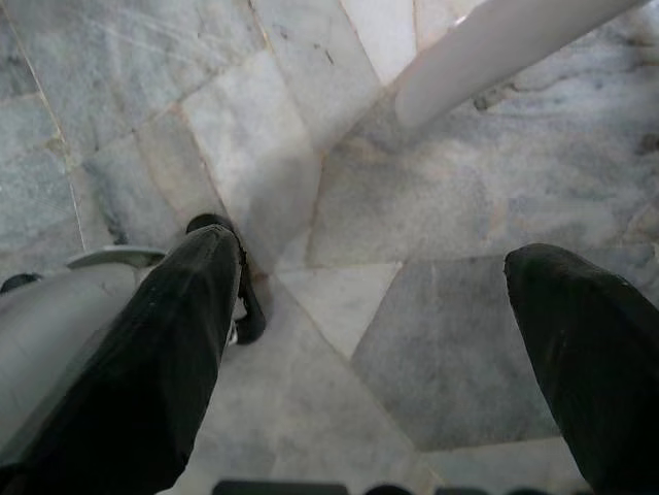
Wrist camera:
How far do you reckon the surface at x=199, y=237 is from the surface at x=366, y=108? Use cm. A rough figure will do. 57 centimetres
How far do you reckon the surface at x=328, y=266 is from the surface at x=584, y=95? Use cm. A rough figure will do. 49 centimetres
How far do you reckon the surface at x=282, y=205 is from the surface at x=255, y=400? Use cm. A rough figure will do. 30 centimetres
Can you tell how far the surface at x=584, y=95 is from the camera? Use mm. 649 millimetres or so.
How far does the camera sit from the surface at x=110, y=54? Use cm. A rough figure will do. Close to 58 centimetres.
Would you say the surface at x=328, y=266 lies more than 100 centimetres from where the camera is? No.
